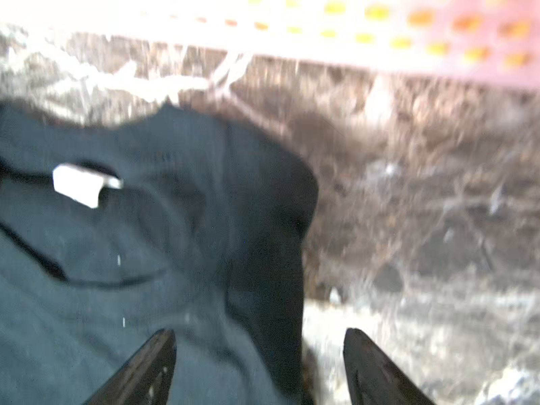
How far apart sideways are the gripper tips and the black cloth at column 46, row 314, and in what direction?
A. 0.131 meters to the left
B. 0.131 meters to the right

A. 0.131 meters to the left

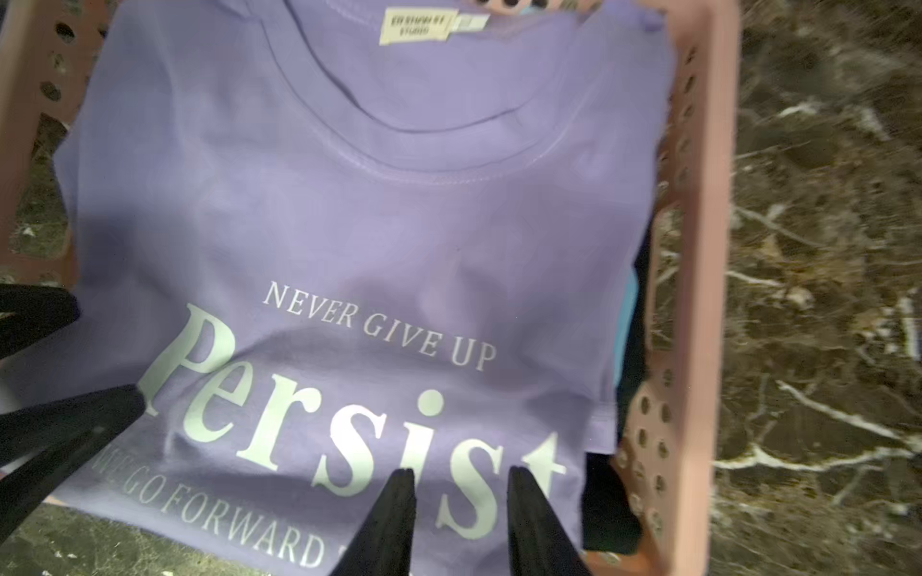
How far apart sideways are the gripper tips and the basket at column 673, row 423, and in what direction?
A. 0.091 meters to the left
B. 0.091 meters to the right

B. 0.091 meters to the right

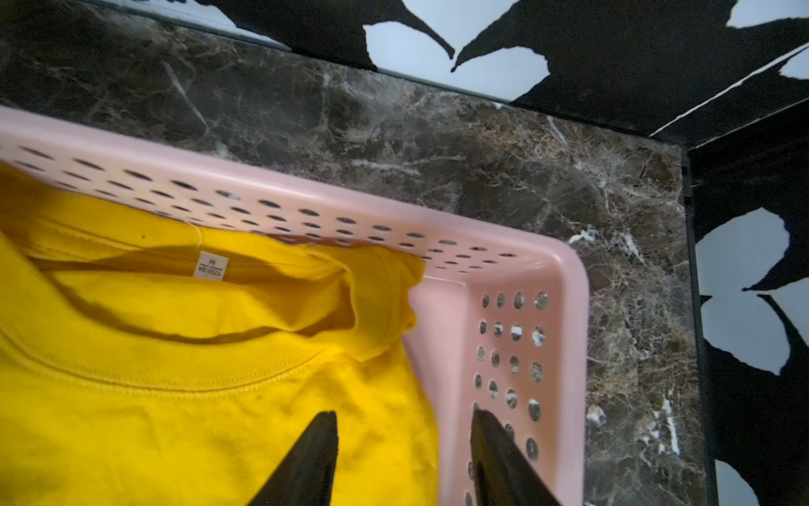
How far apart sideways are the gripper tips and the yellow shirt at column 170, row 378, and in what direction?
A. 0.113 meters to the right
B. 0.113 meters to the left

B. 0.113 meters to the left

